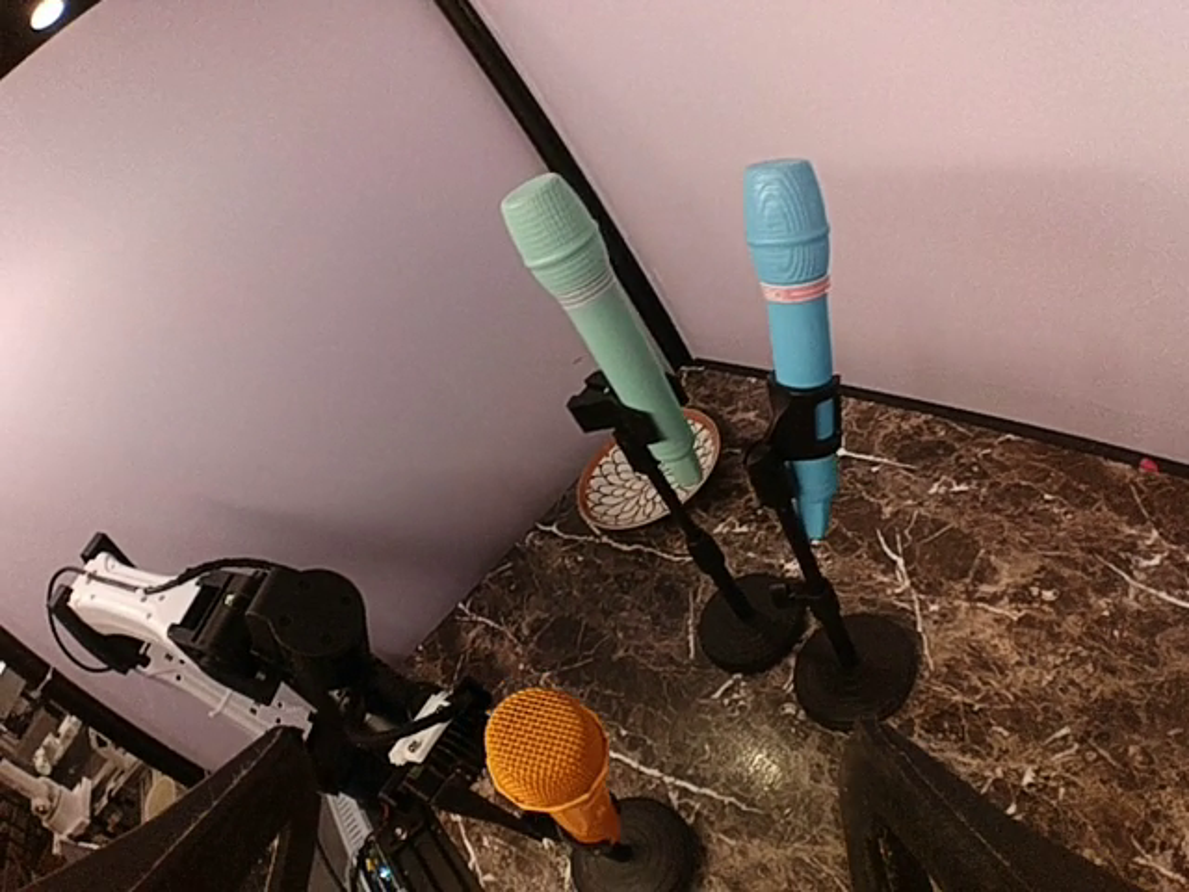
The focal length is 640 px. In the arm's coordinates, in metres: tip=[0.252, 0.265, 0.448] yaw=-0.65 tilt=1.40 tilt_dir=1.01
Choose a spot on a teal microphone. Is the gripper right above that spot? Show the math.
Teal microphone: at (550, 223)
Going straight down, the gripper lands: below the image
Gap right in the image ≈ -0.011 m
Gap up in the image ≈ 0.279 m
Image right, in the arm's axes = (cos(yaw), sin(yaw)) = (cos(-0.65), sin(-0.65)) = (0.796, -0.605)
Image up, in the arm's axes = (-sin(yaw), cos(yaw)) = (0.605, 0.796)
Move = gap right * image right + gap up * image up = -0.011 * (0.796, -0.605) + 0.279 * (0.605, 0.796) = (0.160, 0.229) m
New position = tip + move = (0.252, 0.265) + (0.160, 0.229) = (0.412, 0.494) m
Distance to move = sqrt(0.160^2 + 0.229^2) = 0.279 m
Lined up (within 0.02 m)? 0.279 >= 0.02, so no
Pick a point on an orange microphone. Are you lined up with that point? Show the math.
Orange microphone: at (547, 742)
Going straight down, the gripper lands: below the image
Gap right in the image ≈ -0.066 m
Gap up in the image ≈ 0.064 m
Image right, in the arm's axes = (cos(yaw), sin(yaw)) = (cos(-0.65), sin(-0.65)) = (0.796, -0.605)
Image up, in the arm's axes = (-sin(yaw), cos(yaw)) = (0.605, 0.796)
Move = gap right * image right + gap up * image up = -0.066 * (0.796, -0.605) + 0.064 * (0.605, 0.796) = (-0.014, 0.091) m
New position = tip + move = (0.252, 0.265) + (-0.014, 0.091) = (0.238, 0.356) m
Distance to move = sqrt((-0.014)^2 + 0.091^2) = 0.092 m
Lined up (within 0.02 m)? 0.092 >= 0.02, so no
